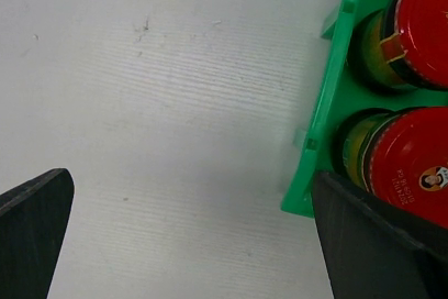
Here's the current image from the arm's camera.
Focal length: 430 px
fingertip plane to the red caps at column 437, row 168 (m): 0.036
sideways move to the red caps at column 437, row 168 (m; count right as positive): 0.117
